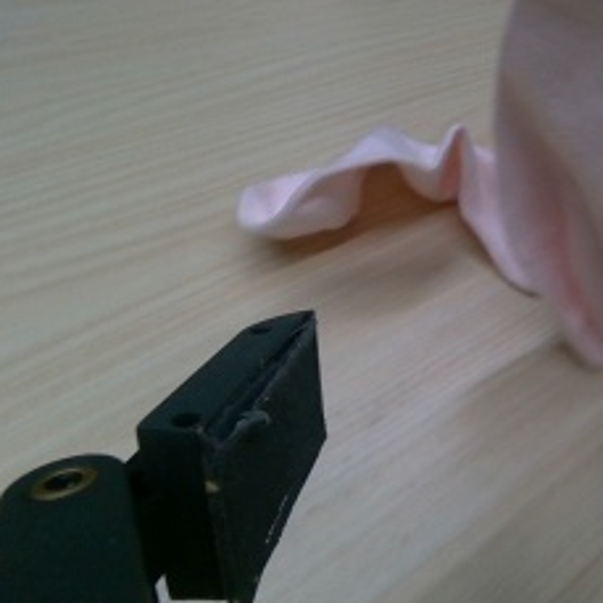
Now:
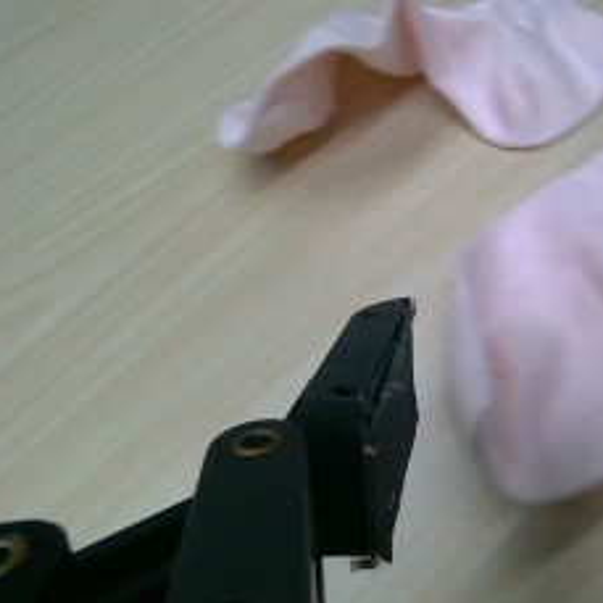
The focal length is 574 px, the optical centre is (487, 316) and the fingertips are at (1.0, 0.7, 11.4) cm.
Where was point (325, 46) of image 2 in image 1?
[386, 157]
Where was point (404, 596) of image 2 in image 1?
out of view
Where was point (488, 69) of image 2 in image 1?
[520, 216]
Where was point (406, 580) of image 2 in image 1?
out of view
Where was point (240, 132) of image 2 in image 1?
[267, 214]
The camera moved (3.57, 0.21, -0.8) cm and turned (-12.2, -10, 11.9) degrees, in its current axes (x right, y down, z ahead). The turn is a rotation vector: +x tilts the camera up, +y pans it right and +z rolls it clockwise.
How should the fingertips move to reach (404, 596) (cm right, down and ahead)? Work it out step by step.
In image 1: out of view, so can't triangulate
Estimated depth ≈ 13.3 cm
Right of the camera = (x - centre x) · depth / focal length = (404 - 487) · 13.3 / 574 = -1.9 cm
Down from the camera = (y - centre y) · depth / focal length = (596 - 316) · 13.3 / 574 = 6.5 cm
From the fingertips = (right, down, depth) - fingertips = (-1.9, 6.5, 13.3) - (1.0, 0.7, 11.4) = (-2.9, 5.8, 1.9) cm
Would closing now pinch that exact spot? no
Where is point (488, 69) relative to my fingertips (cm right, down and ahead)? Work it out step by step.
In image 1: (520, 216)
Lens distortion: small
Corrected for the turn = (520, 216) rotated by (12.2, 10, -11.9) degrees = (591, 63)
Disparity in x = 591 - 488 = 103 px
Pixels from centre = 591 - 487 = 104 px
Depth = (focal length · move right - pixels from centre · move ahead) / disparity = (574 · 3.57 - 104 · (-0.8)) / 103 = (2049.18 - (-83.2)) / 103 = 2132.38 / 103 = 20.7 cm
Right of the camera = (x - centre x) · depth / focal length = (488 - 487) · 20.7 / 574 = 0.0 cm
Down from the camera = (y - centre y) · depth / focal length = (69 - 316) · 20.7 / 574 = -8.9 cm
From the fingertips = (right, down, depth) - fingertips = (0.0, -8.9, 20.7) - (1.0, 0.7, 11.4) = (-1.0, -9.6, 9.3) cm
Would closing now pinch that exact spot? no
